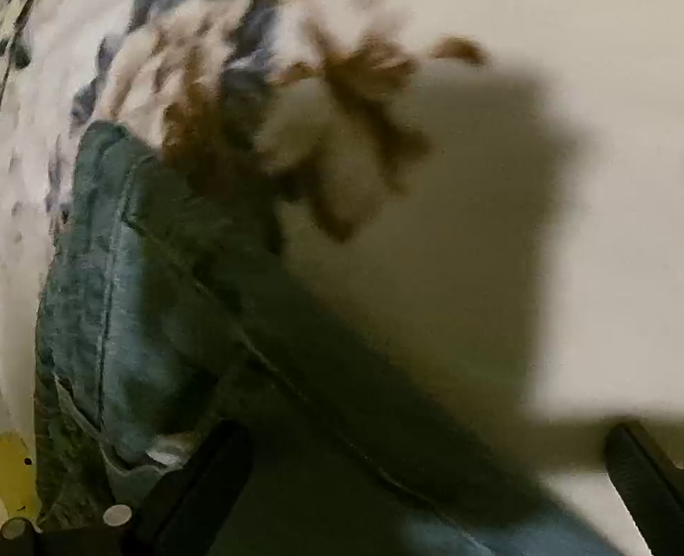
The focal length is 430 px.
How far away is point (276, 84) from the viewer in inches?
4.21

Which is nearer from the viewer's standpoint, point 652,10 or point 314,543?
point 652,10

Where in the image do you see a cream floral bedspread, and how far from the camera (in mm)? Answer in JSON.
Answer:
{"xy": [565, 31], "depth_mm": 78}

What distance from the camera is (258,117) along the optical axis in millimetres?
109

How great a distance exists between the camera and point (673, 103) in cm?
6.9

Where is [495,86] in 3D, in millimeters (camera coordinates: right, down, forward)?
(33, -44, 86)

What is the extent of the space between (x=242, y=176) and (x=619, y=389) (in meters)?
0.108

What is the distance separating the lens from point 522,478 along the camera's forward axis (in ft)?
0.290

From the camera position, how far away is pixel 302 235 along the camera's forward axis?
0.345ft

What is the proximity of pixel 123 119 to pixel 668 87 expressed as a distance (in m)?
0.167

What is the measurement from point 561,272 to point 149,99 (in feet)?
0.450

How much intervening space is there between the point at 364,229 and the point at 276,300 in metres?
0.028

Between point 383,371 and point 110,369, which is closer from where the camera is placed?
point 383,371

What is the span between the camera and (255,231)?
0.362 feet

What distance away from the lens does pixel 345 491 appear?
0.329ft

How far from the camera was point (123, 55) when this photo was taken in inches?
5.35

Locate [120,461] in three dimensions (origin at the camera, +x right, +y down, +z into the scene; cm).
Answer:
(-8.3, 6.3, 13.0)
